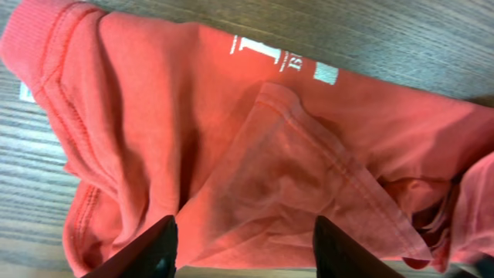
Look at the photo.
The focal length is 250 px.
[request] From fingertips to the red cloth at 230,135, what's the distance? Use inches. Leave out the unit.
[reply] 2.7
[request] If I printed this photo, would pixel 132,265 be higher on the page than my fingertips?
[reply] no
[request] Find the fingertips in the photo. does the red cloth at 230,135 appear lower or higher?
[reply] higher
